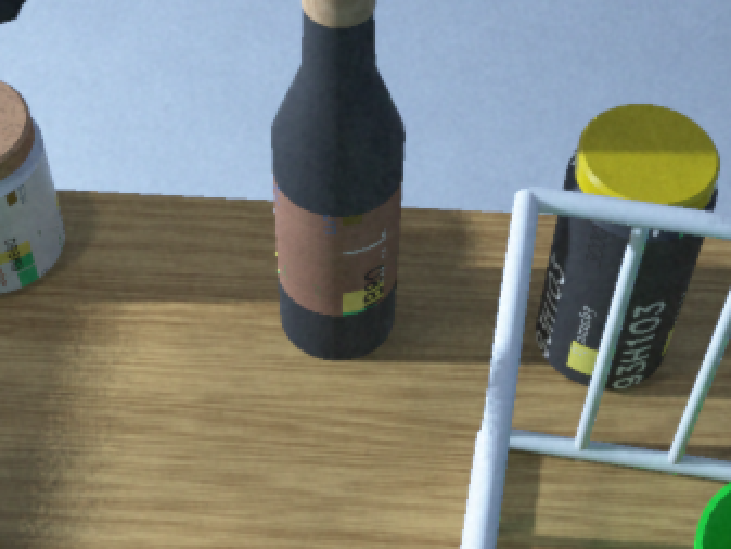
What is the distance between the camera and the bottle seen at (337, 168)?
Answer:
I'd estimate 60.9 cm.
What's the depth of the point at (558, 400) in this frame?
Answer:
It's roughly 71.0 cm from the lens.
How far away from the viewer does the point at (356, 57) sit?
Answer:
57.7 cm.
How far from the point at (558, 400) is the point at (356, 57)?
Answer:
Close to 22.6 cm.
